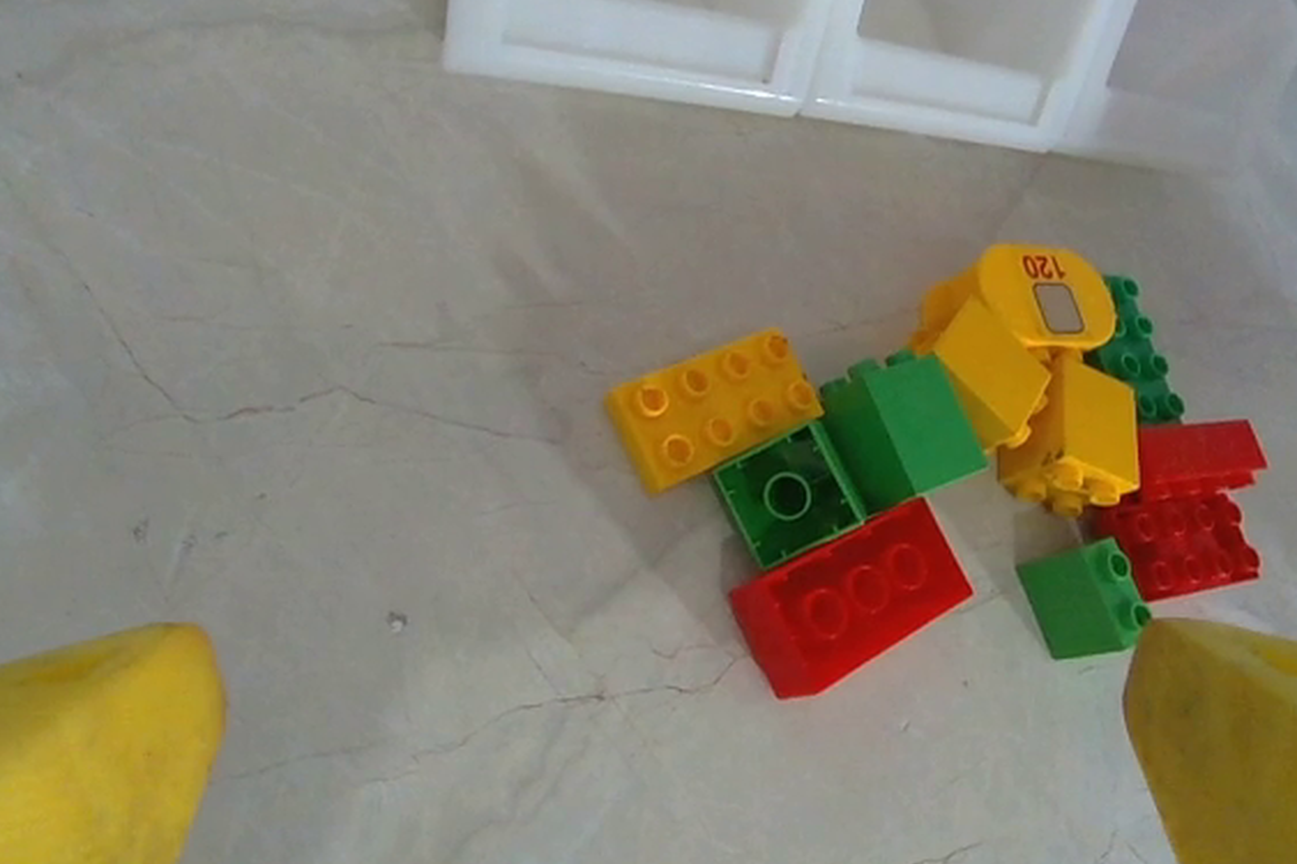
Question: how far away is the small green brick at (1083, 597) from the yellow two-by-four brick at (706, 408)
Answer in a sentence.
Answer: Going straight from the yellow two-by-four brick at (706, 408) to the small green brick at (1083, 597) covers 13.3 cm.

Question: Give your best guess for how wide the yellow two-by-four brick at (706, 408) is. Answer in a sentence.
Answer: The true width of the yellow two-by-four brick at (706, 408) is 2.9 cm.

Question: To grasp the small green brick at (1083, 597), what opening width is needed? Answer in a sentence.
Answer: To grasp the small green brick at (1083, 597), the gripper must open about 3.2 cm.

